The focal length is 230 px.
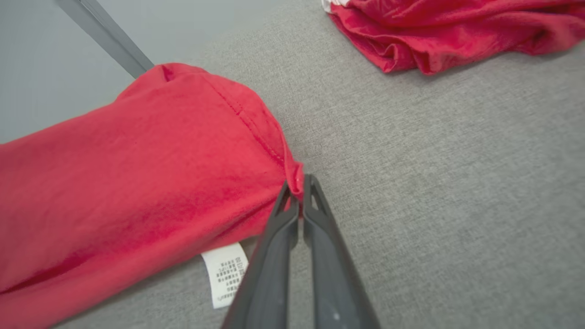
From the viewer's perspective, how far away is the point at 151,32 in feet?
1.75

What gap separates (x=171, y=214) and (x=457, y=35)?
20.7 cm

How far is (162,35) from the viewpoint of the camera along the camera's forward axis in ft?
1.79

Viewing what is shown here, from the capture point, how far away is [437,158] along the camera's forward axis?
0.401 feet

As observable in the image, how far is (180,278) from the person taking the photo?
12.9 centimetres

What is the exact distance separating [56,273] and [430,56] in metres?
0.27

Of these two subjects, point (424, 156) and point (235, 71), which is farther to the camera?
point (235, 71)

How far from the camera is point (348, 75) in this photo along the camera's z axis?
0.17 metres

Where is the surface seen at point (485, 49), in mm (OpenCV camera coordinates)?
(123, -73, 138)

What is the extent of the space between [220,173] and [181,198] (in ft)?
0.09

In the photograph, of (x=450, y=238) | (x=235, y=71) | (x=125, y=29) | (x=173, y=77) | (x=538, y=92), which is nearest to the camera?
(x=450, y=238)

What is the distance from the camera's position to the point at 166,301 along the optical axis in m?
0.13

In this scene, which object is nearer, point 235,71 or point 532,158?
point 532,158

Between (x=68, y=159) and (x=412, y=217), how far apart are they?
0.21 metres

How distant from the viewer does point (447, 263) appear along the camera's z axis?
0.10 m

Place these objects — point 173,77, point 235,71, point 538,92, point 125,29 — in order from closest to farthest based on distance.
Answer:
point 538,92 → point 173,77 → point 235,71 → point 125,29

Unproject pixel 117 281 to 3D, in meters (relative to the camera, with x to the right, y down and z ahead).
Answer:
(-0.100, 0.067, 0.125)

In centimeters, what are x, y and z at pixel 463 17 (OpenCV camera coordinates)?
(10.6, -9.1, 13.4)

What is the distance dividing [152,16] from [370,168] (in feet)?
2.07

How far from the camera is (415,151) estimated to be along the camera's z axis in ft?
0.42

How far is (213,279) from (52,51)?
2.424ft

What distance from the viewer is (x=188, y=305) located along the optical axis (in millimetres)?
121
